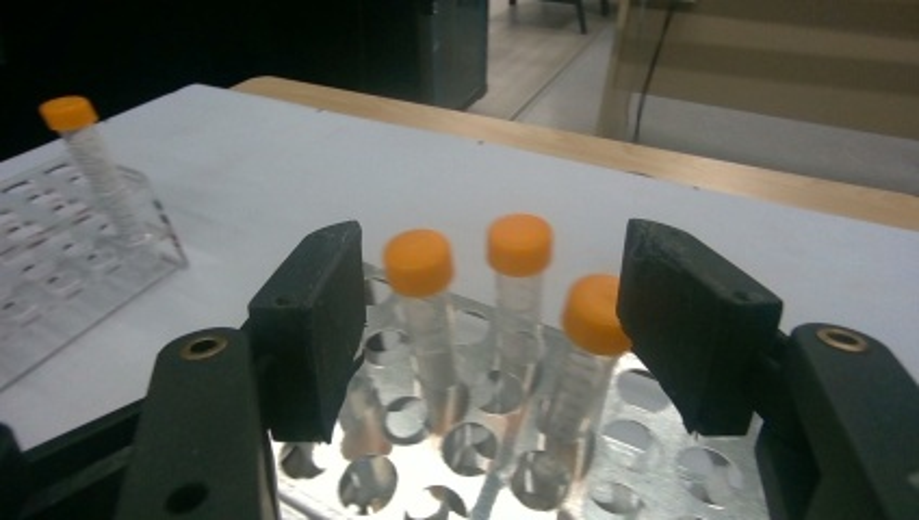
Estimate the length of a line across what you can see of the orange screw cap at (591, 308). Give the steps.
Actual size ≈ 2.0 cm
Edge pixels: (586, 278), (600, 353)
Size in pixels = √((600 - 586)² + (353 - 278)²) = 76 px
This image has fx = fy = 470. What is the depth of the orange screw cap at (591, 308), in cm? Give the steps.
Distance from the camera = focal length × actual size / size in pixels = 470 × 2.0 / 76 = 12.4 cm
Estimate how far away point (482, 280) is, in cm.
32.0
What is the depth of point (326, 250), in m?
0.09
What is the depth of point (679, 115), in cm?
214.4
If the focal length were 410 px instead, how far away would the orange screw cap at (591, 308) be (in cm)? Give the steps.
Distance from the camera = focal length × actual size / size in pixels = 410 × 2.0 / 76 = 10.8 cm
